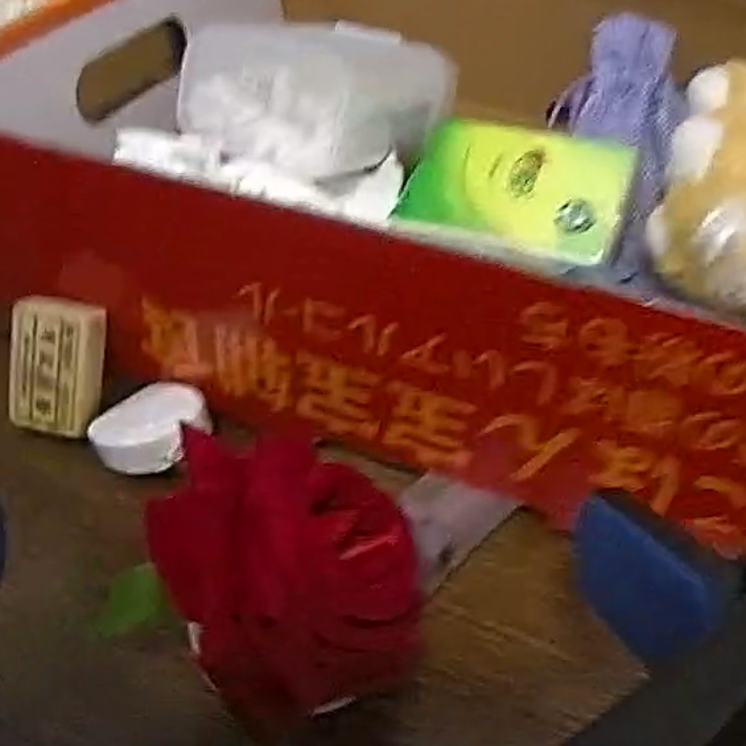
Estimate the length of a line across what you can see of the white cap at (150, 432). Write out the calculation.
True size ~ 2.9 cm
Edges: (102, 462), (204, 399)
Apparent size = sqrt((204 - 102)**2 + (462 - 399)**2) = 120 px
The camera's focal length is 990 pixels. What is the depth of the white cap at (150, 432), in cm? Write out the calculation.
Depth = focal length * true size / apparent size = 990 * 2.9 / 120 = 23.9 cm
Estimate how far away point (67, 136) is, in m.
0.322
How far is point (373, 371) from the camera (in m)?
0.212
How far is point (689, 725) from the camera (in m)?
0.062
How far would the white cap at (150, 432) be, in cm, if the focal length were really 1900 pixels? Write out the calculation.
Depth = focal length * true size / apparent size = 1900 * 2.9 / 120 = 45.9 cm
